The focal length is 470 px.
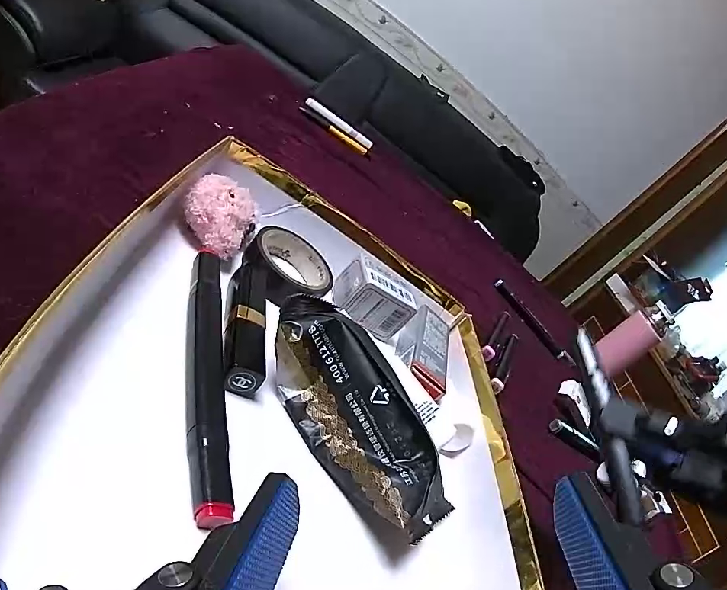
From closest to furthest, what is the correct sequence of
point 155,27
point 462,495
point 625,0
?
point 462,495
point 155,27
point 625,0

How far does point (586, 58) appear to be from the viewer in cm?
148.5

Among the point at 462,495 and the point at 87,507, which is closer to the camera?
the point at 87,507

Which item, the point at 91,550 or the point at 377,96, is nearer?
the point at 91,550

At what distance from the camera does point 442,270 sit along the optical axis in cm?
51.5

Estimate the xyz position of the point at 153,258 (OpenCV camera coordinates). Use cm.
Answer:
(-10.4, -2.1, 21.5)

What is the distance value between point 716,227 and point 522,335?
4.373ft

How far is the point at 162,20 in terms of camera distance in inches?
44.60

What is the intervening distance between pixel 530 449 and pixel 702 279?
1288 mm

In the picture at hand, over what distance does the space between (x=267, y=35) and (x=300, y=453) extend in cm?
141.5

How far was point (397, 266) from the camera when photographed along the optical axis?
334mm

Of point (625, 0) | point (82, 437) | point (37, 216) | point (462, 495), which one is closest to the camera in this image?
point (82, 437)

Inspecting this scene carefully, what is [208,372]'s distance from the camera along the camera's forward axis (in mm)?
175

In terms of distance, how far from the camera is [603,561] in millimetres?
72

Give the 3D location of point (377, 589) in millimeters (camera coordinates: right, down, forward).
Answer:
(3, 117, 161)

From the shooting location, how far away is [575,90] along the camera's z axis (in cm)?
156.2

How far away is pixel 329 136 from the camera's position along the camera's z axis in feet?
1.914

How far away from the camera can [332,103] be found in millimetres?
1371

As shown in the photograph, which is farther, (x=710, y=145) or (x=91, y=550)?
(x=710, y=145)

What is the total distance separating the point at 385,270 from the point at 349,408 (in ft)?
0.448

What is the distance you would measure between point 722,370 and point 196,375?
144.8 centimetres

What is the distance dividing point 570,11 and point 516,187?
29.35 inches

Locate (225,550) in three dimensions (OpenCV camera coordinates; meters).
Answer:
(-0.028, 0.047, 0.076)
